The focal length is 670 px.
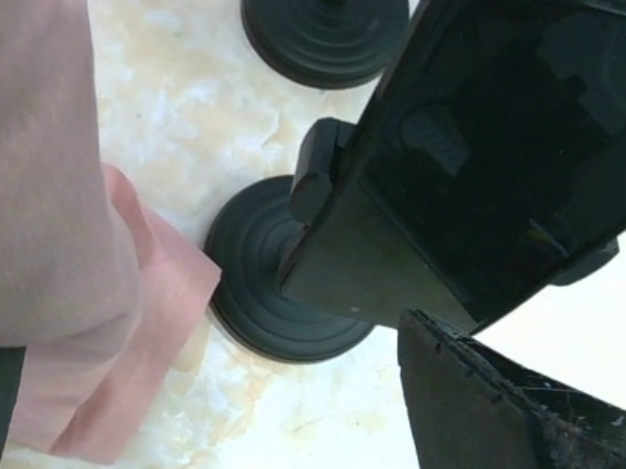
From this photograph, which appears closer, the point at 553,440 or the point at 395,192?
the point at 553,440

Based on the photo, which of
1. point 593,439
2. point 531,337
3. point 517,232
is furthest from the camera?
point 531,337

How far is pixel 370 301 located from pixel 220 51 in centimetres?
25.8

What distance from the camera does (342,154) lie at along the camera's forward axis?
17.8cm

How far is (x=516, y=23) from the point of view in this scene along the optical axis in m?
0.135

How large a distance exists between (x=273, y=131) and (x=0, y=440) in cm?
31.7

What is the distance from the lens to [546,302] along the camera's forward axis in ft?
1.433

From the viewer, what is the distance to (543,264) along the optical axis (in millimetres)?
192

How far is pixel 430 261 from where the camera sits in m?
0.201

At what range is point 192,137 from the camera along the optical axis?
1.339ft

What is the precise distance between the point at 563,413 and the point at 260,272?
0.954 feet

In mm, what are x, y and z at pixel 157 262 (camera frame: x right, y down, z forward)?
(-84, 15, 346)

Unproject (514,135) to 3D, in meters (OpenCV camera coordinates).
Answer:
(0.044, -0.022, 0.156)

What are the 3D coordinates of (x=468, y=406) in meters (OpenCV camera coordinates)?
(0.025, 0.029, 0.114)

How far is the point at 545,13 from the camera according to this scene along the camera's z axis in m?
0.133

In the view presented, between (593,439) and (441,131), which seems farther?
(441,131)

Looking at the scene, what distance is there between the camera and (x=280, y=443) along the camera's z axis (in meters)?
0.371

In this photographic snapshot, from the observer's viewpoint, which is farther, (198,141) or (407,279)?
(198,141)

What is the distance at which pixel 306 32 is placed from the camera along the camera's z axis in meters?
0.430

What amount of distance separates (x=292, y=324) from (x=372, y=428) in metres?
0.076

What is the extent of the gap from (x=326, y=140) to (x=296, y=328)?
0.207 metres

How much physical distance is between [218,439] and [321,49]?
0.812 feet

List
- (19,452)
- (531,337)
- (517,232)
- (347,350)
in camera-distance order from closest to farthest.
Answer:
(517,232) < (19,452) < (347,350) < (531,337)
